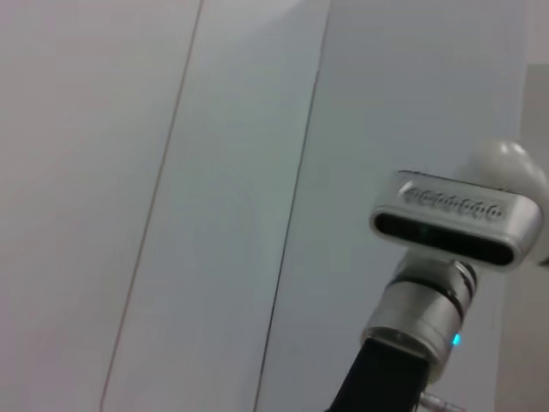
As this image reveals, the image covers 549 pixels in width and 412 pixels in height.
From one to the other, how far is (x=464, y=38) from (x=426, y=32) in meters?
0.068

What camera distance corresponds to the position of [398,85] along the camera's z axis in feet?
3.139

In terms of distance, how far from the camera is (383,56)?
986 mm

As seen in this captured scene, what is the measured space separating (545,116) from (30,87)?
66.62 inches

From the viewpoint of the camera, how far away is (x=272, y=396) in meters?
0.874

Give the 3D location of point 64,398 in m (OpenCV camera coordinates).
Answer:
(-0.209, 0.195, 0.540)

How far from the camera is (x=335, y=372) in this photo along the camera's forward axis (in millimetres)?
851

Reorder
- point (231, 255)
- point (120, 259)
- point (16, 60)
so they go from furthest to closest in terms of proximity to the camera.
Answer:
point (231, 255), point (120, 259), point (16, 60)

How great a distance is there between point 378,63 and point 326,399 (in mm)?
607

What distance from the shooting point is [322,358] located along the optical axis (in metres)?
0.862

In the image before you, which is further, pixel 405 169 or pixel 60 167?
pixel 405 169

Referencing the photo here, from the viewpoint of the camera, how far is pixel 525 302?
4.282 feet

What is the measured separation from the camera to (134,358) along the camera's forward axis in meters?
0.622

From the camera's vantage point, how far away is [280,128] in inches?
35.52

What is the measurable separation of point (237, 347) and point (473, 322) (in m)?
0.368

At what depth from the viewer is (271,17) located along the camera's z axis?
860 mm

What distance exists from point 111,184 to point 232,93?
266 millimetres

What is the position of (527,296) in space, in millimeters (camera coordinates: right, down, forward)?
(644, 220, 1313)

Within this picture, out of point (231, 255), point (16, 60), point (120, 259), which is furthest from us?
point (231, 255)

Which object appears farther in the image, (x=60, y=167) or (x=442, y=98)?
(x=442, y=98)

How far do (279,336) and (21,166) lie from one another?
1.761 ft

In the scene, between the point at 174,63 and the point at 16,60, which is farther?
the point at 174,63

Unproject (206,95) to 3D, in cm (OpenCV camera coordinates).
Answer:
(-8.6, -15.5, 71.8)
